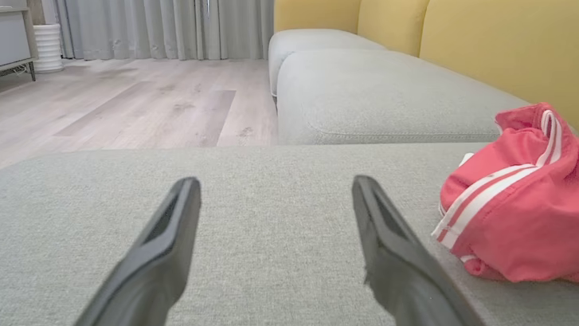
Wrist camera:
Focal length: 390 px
Q1. How far away does the point at [252, 104] sit from the point where this was shot, in millimetres? Return JSON.
A1. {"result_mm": 2177}

Q2. Which is further off, the point at [403, 260] or the point at [158, 132]? Return JSON.
A2. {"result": "point at [158, 132]"}

Q3. How far into the scene is the point at [357, 22], counting from the camera, in millimetres? Return JSON.
A3. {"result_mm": 2815}

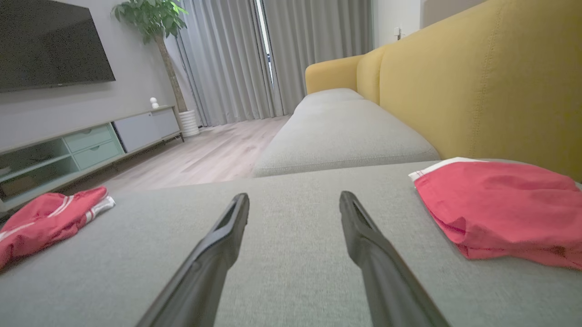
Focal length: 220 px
Q4. How far away does the point at [87, 105] sit from the point where this was shot, in millimetres? Return JSON.
A4. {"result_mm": 2169}

Q5. Which is further off, the point at [87, 60] or the point at [542, 200]? Return JSON.
A5. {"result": "point at [87, 60]"}

Q6. How far into the scene is the point at [349, 71], counting from the camera, in millimetres? Return JSON.
A6. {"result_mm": 2545}

